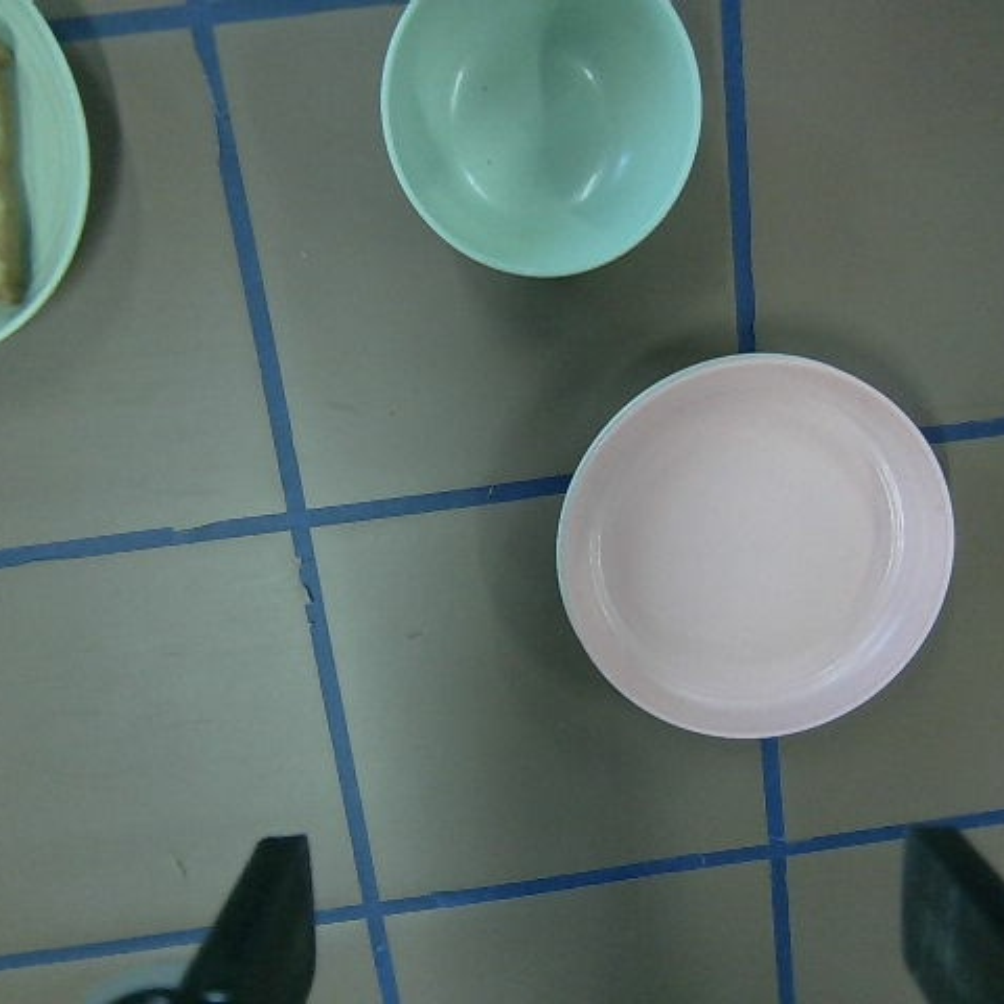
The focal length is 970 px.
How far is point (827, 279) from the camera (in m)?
0.490
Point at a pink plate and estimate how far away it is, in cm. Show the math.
Location: (756, 528)
Edge pixels: (559, 545), (952, 545)
Apparent size = 952 - 559 = 393 px
Actual size ≈ 20.1 cm
Distance = focal length · actual size / apparent size = 970 · 20.1 / 393 = 49.6 cm
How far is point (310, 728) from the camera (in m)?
0.535
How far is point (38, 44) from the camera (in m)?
0.429
